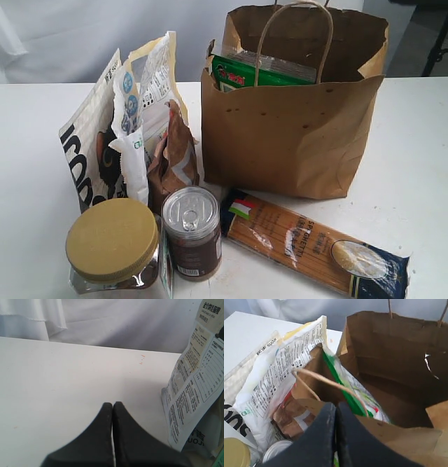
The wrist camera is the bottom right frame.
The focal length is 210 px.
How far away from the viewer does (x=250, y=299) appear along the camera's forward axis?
3.028ft

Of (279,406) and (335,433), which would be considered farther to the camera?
(279,406)

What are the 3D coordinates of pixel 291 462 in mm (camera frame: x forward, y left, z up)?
(62, 13, -22)

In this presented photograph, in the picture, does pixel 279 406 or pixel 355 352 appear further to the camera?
pixel 355 352

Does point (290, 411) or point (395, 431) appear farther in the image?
point (290, 411)

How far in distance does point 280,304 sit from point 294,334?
1.895 ft

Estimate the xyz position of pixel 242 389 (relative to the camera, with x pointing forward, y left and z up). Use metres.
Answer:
(0.376, 0.165, -0.011)

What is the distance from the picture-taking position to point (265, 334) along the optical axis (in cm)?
85.4

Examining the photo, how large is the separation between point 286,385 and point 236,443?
0.494ft

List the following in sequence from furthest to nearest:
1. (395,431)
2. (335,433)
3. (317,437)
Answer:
(395,431) > (335,433) > (317,437)

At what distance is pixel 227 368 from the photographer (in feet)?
2.528

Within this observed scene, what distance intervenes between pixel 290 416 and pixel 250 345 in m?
0.495

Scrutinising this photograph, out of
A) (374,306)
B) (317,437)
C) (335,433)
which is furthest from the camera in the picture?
(374,306)

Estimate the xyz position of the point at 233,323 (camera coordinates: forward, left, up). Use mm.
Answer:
(966, 471, 275)

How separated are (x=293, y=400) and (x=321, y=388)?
0.250 ft

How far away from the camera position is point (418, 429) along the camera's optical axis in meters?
0.246

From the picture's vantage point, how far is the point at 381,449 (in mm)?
71

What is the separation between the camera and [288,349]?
16.89 inches

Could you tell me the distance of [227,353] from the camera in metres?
0.828

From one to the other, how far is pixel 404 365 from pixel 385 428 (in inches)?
8.21

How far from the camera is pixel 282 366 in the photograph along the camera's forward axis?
17.48 inches

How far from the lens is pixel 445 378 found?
393mm

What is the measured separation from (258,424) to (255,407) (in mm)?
38
